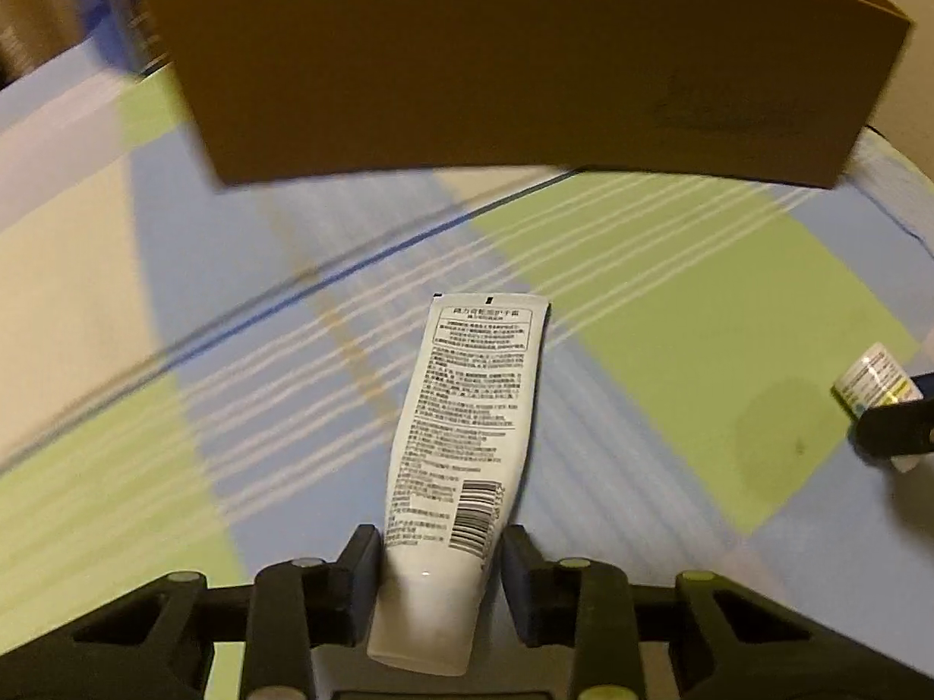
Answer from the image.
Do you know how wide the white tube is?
About 3.7cm.
